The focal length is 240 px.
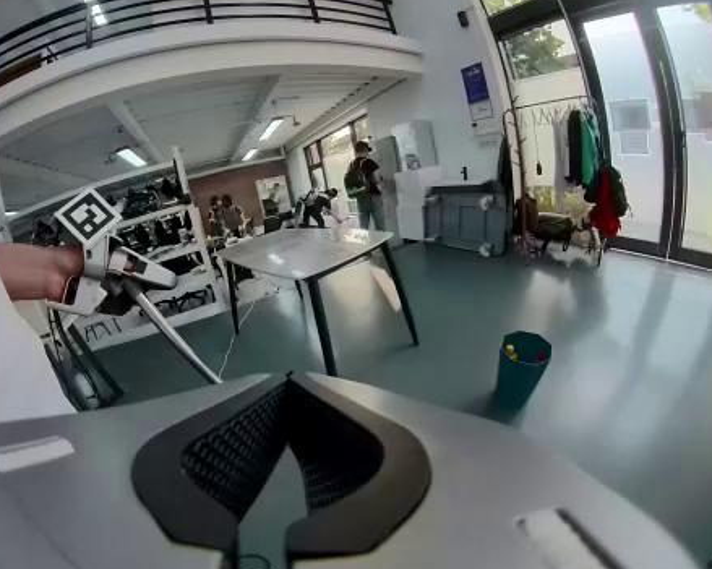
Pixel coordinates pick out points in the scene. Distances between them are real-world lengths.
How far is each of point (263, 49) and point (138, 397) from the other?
120.86 inches

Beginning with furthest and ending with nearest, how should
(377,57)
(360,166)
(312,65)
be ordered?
1. (360,166)
2. (377,57)
3. (312,65)

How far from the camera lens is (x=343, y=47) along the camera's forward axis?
1.96 metres

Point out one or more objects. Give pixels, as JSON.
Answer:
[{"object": "table", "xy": [300, 252]}, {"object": "small teal trash can", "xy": [521, 370]}]

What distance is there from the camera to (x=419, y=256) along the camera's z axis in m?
2.91

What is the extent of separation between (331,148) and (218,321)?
13.334ft

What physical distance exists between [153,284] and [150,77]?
228.7 cm

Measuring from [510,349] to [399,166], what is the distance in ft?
9.85

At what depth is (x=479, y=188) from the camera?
8.258 ft

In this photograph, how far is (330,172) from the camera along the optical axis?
4630 mm

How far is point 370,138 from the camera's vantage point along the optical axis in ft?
12.89

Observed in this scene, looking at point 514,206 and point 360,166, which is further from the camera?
point 360,166

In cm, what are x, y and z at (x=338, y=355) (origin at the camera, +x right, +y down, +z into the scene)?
(-9.9, 43.7, 149.8)

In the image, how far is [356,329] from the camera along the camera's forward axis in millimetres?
1735

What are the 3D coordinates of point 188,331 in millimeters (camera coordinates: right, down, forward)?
(-1500, 474, 1911)

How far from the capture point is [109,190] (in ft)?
4.99

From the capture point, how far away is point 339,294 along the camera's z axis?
2.29 m

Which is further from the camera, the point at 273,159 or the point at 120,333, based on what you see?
the point at 273,159
